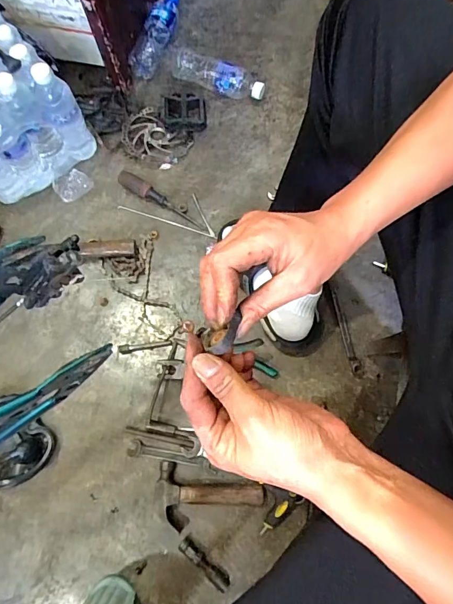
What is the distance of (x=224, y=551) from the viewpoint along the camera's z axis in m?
0.689

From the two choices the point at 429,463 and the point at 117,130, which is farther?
the point at 117,130

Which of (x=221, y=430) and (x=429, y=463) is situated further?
(x=429, y=463)

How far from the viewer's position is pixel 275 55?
96.7 cm

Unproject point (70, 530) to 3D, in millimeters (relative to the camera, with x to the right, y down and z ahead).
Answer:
(-261, 381, 706)

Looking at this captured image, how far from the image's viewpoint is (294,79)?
36.94 inches

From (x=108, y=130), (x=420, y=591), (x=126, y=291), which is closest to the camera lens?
(x=420, y=591)

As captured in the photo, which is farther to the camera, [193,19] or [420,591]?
[193,19]

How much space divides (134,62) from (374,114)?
69.5 centimetres

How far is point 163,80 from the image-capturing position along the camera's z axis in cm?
95.8

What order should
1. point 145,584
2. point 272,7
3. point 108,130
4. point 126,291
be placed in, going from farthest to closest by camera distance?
point 272,7 > point 108,130 > point 126,291 > point 145,584

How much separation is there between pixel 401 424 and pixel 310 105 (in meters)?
0.377

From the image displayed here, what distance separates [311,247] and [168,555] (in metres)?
0.597

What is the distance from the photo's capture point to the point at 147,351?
779 millimetres

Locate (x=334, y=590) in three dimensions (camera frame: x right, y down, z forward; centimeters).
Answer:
(9.2, 24.5, 36.7)

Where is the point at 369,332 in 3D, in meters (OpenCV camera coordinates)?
(0.261, 0.053, 0.774)

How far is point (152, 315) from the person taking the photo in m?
0.804

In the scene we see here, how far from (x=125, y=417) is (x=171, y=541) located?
0.212 metres

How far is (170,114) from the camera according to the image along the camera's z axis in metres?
0.918

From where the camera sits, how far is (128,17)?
87.6cm

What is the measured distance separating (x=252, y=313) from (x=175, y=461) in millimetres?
475

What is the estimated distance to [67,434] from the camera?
2.431 feet

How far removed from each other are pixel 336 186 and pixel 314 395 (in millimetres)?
386
